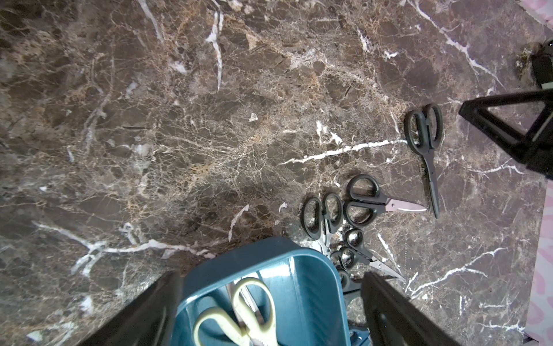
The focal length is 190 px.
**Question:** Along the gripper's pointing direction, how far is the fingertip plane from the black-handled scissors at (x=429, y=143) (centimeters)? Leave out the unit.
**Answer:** 22.2

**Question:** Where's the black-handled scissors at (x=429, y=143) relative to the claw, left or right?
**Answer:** right

